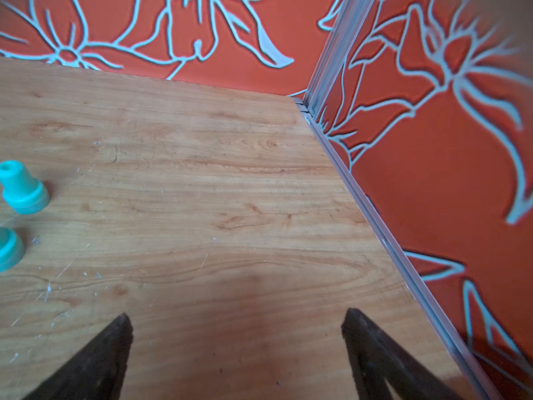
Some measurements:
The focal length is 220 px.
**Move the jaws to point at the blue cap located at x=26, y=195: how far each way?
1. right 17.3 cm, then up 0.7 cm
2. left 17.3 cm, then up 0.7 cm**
2

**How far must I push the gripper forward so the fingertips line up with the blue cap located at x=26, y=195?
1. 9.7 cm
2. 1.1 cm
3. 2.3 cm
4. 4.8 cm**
1

